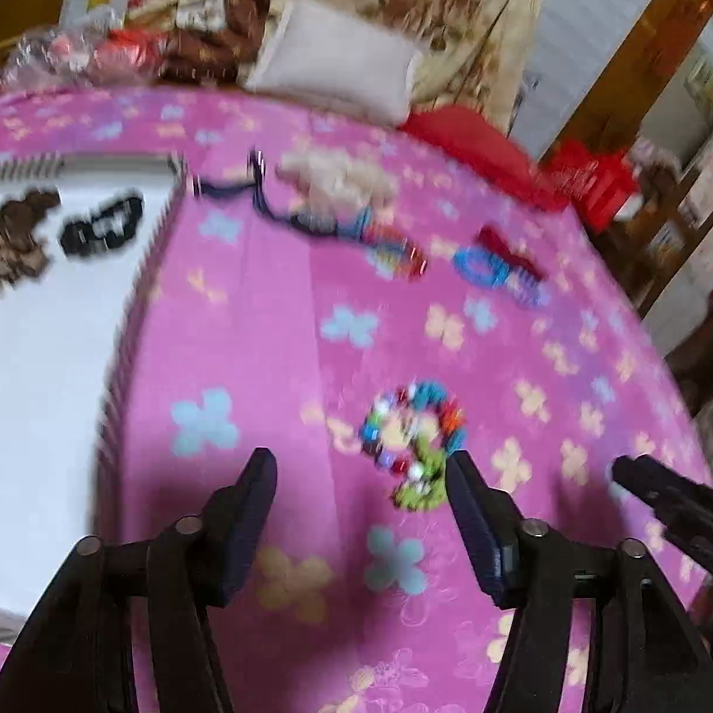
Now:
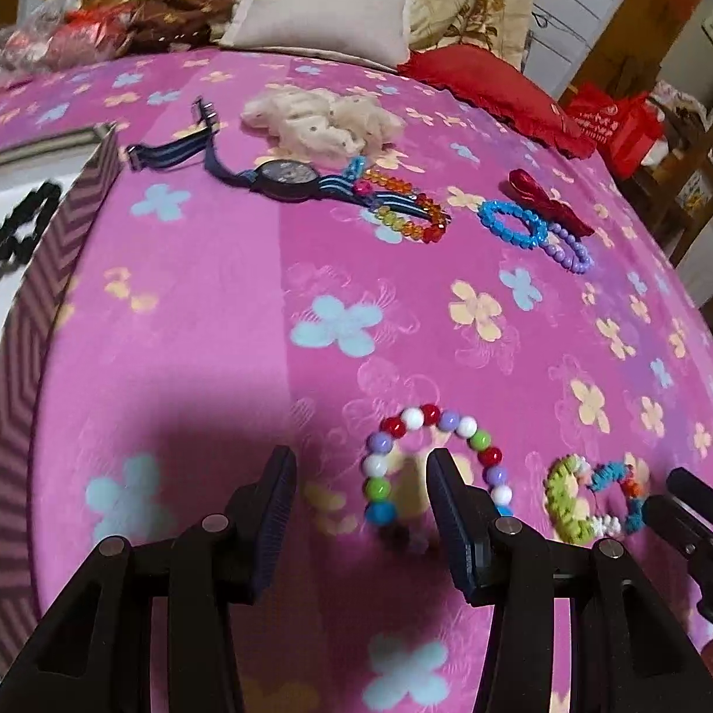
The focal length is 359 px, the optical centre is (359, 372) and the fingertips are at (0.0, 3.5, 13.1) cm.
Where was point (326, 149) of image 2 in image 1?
[342, 203]
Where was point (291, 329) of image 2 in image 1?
[318, 324]
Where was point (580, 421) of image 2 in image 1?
[522, 411]
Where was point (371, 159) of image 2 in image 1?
[374, 212]
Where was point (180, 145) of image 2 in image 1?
[237, 186]
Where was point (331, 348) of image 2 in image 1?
[344, 340]
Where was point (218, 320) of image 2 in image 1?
[270, 314]
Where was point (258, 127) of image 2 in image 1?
[290, 178]
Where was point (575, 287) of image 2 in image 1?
[527, 318]
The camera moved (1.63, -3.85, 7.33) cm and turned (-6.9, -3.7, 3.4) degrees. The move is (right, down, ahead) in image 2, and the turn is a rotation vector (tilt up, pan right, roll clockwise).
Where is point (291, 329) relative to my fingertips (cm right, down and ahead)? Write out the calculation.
In image 1: (318, 324)
Lens distortion: small
Without the rotation = (318, 324) rotated by (6.9, 3.7, -3.4) degrees = (337, 281)
Parallax in y = 281 - 329 = -48 px
Pixels from centre = 281 - 372 = -91 px
Depth = (focal length * move down - pixels from centre * move ahead) / parallax = (359 * (-3.85) - (-91) * 7.33) / (-48) = (-1382.15 - (-667.03)) / (-48) = -715.12 / (-48) = 14.9 cm
Right of the camera = (x - centre x) * depth / focal length = (291 - 359) * 14.9 / 359 = -2.8 cm
Down from the camera = (y - centre y) * depth / focal length = (329 - 372) * 14.9 / 359 = -1.8 cm
From the fingertips = (right, down, depth) - fingertips = (-2.8, -1.8, 14.9) - (0.0, 3.5, 13.1) = (-2.8, -5.3, 1.8) cm
Between the fingers? no
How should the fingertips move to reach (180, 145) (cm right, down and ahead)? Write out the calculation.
In image 1: (237, 186)
Lens distortion: too large to triangulate
Estimated depth: about 17.1 cm
Right of the camera: about -11.2 cm
Down from the camera: about -14.2 cm
From the fingertips = (right, down, depth) - fingertips = (-11.2, -14.2, 17.1) - (0.0, 3.5, 13.1) = (-11.2, -17.7, 4.0) cm
Between the fingers? no
